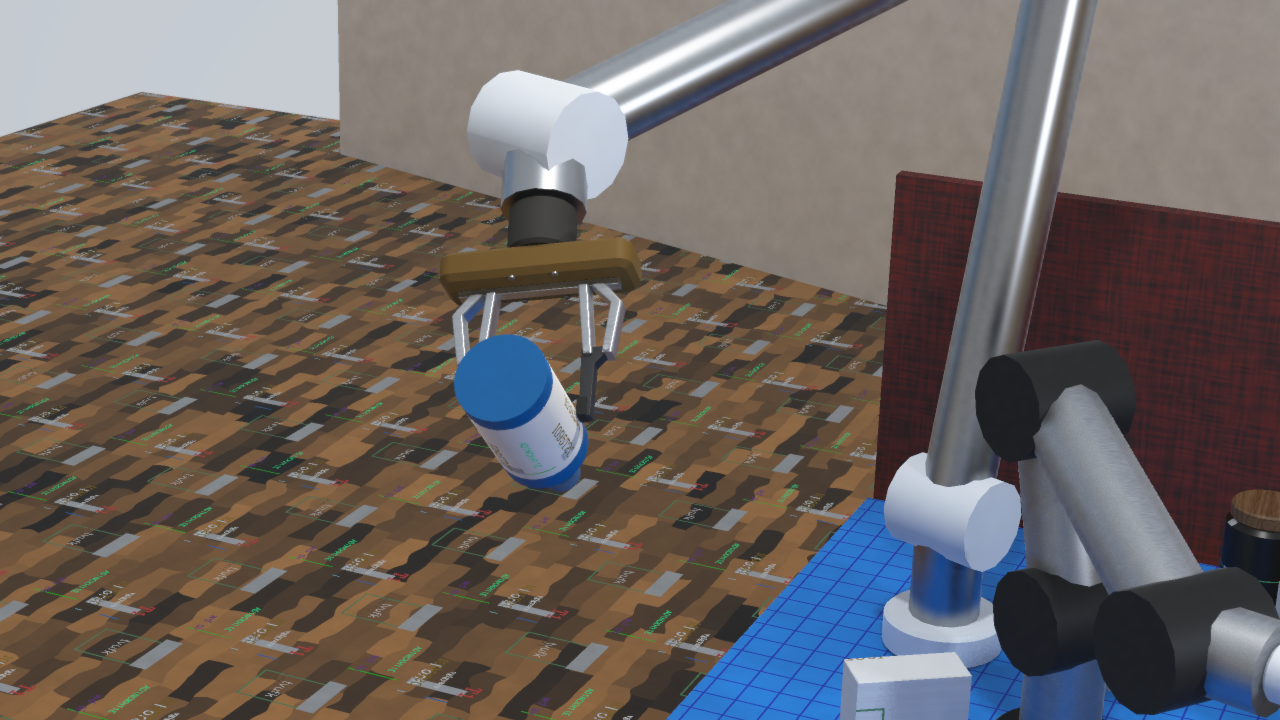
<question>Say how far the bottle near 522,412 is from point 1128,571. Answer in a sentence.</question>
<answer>The bottle near 522,412 and point 1128,571 are 0.46 metres apart.</answer>
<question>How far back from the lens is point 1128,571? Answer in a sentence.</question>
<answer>Point 1128,571 lies at roughly 1.60 metres from the camera.</answer>
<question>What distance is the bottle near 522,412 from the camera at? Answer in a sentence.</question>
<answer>The bottle near 522,412 appears at a camera distance of 1.54 metres.</answer>
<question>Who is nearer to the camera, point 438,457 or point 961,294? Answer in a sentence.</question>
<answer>In this photo, of point 438,457 and point 961,294, the one closer to the camera is point 961,294.</answer>
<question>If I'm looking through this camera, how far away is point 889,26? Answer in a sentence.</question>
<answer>Point 889,26 has a depth from the camera of 5.48 metres.</answer>
